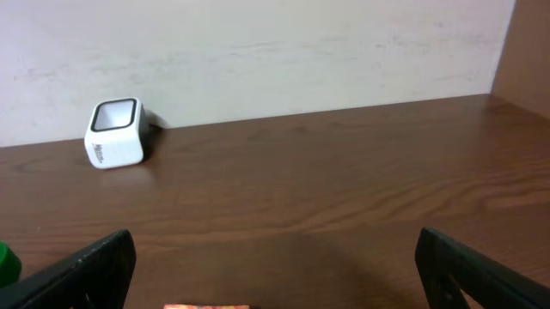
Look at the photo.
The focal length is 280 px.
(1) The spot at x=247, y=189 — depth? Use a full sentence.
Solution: The distance from the camera to the spot at x=247, y=189 is 39.1cm.
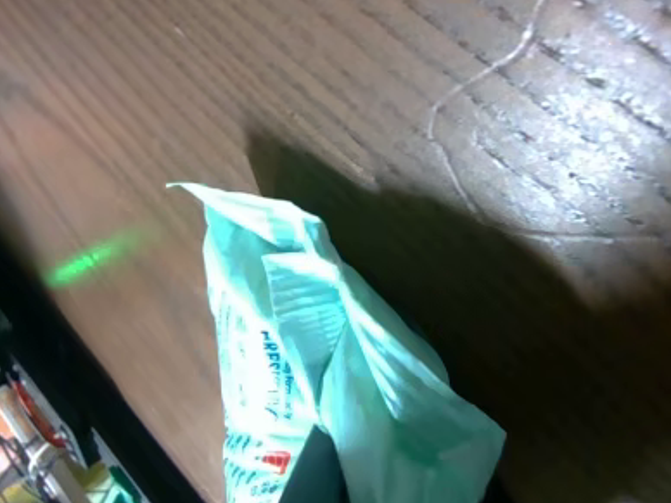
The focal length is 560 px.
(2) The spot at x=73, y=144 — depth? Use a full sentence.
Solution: The distance from the camera to the spot at x=73, y=144 is 17.3cm.
